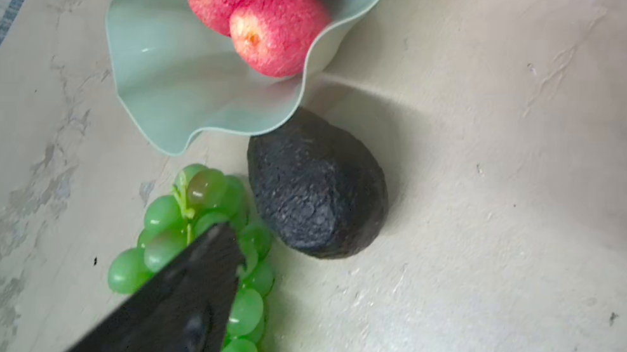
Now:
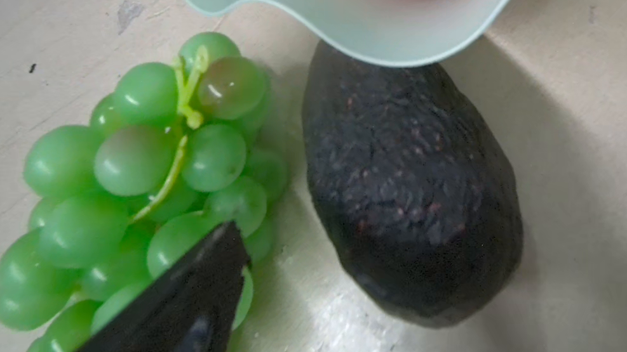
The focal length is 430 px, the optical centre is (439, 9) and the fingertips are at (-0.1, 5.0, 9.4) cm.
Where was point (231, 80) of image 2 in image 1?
[205, 183]
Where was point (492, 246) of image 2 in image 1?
[358, 193]
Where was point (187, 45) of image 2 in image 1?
[176, 178]
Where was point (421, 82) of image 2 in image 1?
[298, 131]
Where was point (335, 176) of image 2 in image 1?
[266, 200]
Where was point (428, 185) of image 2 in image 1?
[307, 178]
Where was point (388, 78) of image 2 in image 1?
[281, 137]
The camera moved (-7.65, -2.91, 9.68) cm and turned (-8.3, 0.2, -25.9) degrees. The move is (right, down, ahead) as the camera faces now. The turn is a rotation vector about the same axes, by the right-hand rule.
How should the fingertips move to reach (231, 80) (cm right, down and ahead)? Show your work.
In image 1: (205, 183)
Lens distortion: small, but non-square pixels can throw off triangulation
Depth: about 13.0 cm
Right of the camera = (x - centre x) * depth / focal length = (231 - 439) * 13.0 / 430 = -6.3 cm
Down from the camera = (y - centre y) * depth / focal length = (80 - 9) * 13.0 / 430 = 2.1 cm
Offset = (right, down, depth) - fingertips = (-6.3, 2.1, 13.0) - (-0.1, 5.0, 9.4) = (-6.2, -2.9, 3.6) cm
Between the fingers? no
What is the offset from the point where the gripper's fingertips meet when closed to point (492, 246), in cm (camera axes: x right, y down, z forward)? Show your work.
In image 1: (358, 193)
Lens distortion: small
With the camera's turn undone = (358, 193) rotated by (8.3, -0.2, 25.9) degrees = (304, 74)
Disparity in x = 304 - 492 = -188 px
Pixels from centre = 304 - 439 = -135 px
Depth = (focal length * move right - pixels from centre * move ahead) / disparity = (430 * (-7.65) - (-135) * 9.68) / (-188) = (-3289.5 - (-1306.8)) / (-188) = -1982.7 / (-188) = 10.5 cm
Right of the camera: about 1.3 cm
Down from the camera: about 5.4 cm
Offset = (right, down, depth) - fingertips = (1.3, 5.4, 10.5) - (-0.1, 5.0, 9.4) = (1.4, 0.4, 1.1) cm
Between the fingers? maybe
